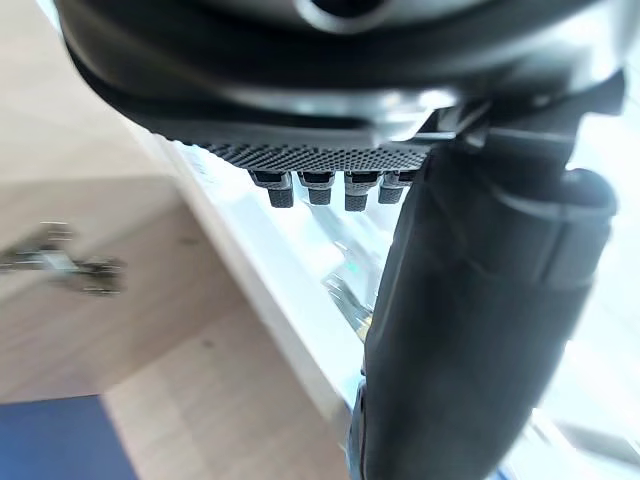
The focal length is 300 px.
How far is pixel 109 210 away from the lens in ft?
0.772

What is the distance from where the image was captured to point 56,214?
21.3 cm

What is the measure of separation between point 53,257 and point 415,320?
0.947ft

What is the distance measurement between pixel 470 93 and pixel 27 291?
0.335 metres

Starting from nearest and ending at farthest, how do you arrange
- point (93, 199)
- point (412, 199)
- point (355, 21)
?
point (355, 21) → point (412, 199) → point (93, 199)

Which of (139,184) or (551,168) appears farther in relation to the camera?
(139,184)

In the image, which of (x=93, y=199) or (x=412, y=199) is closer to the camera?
(x=412, y=199)

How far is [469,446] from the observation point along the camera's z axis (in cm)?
6.4

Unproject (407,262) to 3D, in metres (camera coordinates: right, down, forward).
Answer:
(0.015, 0.002, 0.061)

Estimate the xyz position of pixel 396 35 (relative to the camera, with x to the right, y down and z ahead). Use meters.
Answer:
(0.008, -0.028, 0.039)

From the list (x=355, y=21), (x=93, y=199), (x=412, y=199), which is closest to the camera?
(x=355, y=21)

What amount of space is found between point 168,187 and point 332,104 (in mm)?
252

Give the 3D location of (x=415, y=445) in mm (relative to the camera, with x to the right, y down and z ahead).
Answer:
(18, 43, 67)

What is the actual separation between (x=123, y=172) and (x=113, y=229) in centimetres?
5.5

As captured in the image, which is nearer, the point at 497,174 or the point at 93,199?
the point at 497,174

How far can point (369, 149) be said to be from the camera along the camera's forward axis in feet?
0.207

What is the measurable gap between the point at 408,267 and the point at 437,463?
0.045m

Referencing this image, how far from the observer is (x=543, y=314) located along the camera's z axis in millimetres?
49

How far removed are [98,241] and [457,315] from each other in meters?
0.291

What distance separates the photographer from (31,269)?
227 mm

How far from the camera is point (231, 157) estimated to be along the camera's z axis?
7.2 centimetres

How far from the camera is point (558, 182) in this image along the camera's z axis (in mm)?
48

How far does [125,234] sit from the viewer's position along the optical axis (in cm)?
25.9
